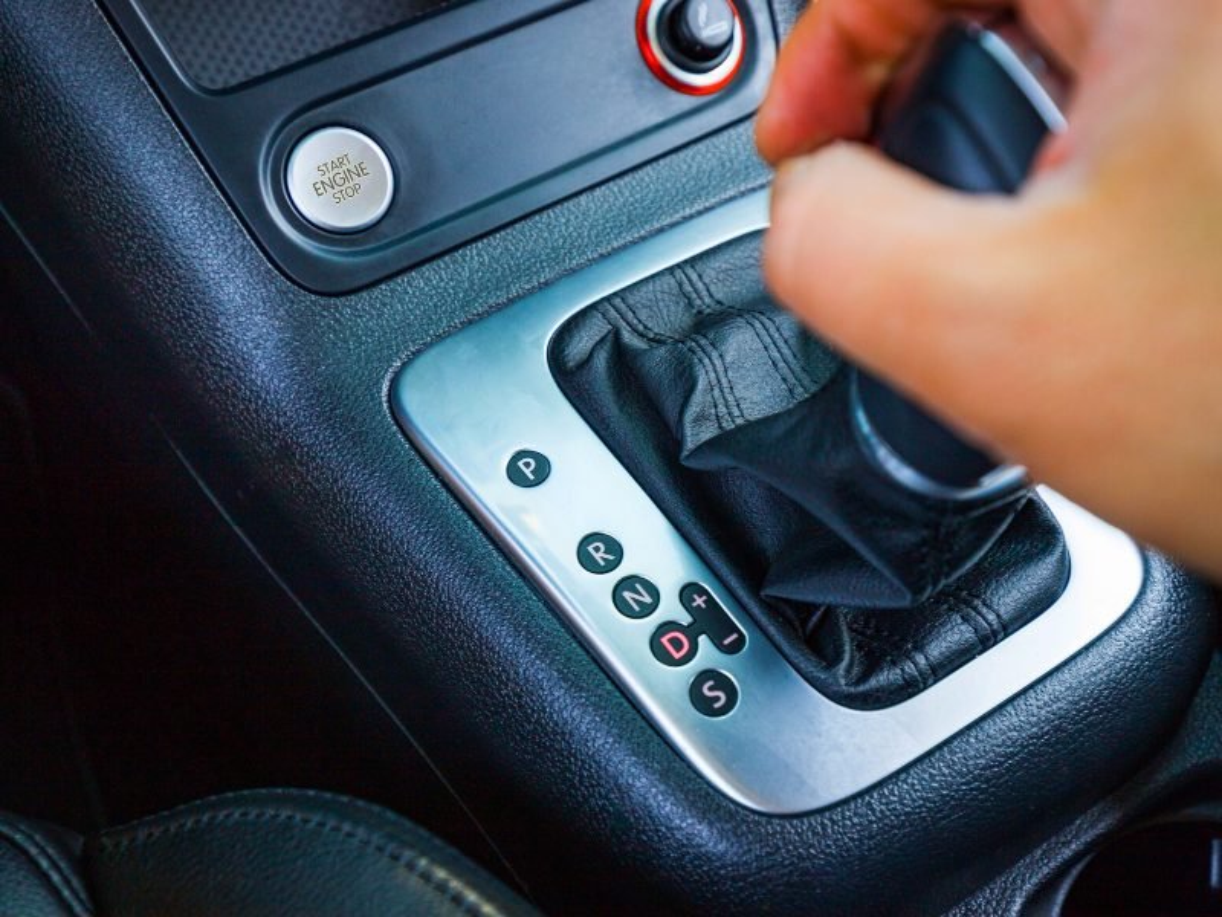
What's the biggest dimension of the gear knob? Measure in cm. 9.5 centimetres
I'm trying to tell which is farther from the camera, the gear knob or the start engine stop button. the start engine stop button
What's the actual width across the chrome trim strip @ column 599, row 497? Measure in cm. 14.9 centimetres
